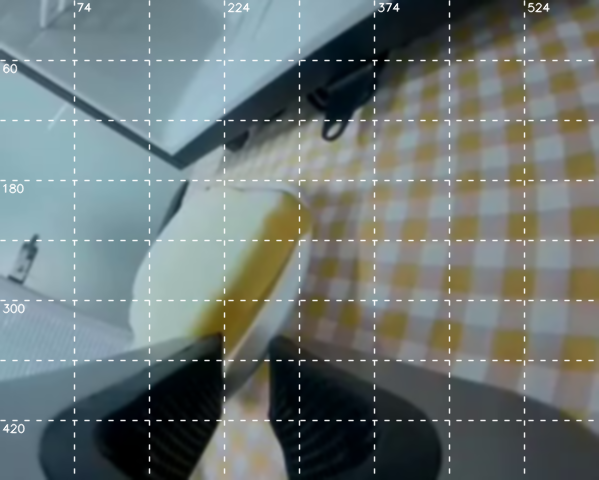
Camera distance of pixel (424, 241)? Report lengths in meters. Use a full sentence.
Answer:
Judging by eye, pixel (424, 241) is 0.116 m from the camera.
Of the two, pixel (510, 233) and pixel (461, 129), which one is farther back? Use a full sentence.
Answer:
Ranking pixel (510, 233) and pixel (461, 129) by depth, the farther comes out as pixel (461, 129).
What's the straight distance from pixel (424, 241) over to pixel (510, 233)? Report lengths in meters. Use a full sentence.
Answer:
The 3D distance between pixel (424, 241) and pixel (510, 233) comes to 0.032 m.
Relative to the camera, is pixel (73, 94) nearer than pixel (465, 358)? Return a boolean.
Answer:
false
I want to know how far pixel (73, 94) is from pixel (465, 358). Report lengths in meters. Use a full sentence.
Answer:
The Euclidean distance from pixel (73, 94) to pixel (465, 358) measures 0.318 m.
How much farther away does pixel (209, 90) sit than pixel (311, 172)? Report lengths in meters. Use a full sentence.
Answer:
Compared with pixel (311, 172), pixel (209, 90) is farther from the lens by 0.051 m.
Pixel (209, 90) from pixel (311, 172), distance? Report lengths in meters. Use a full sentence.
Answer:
The direct distance between pixel (209, 90) and pixel (311, 172) works out to 0.138 m.
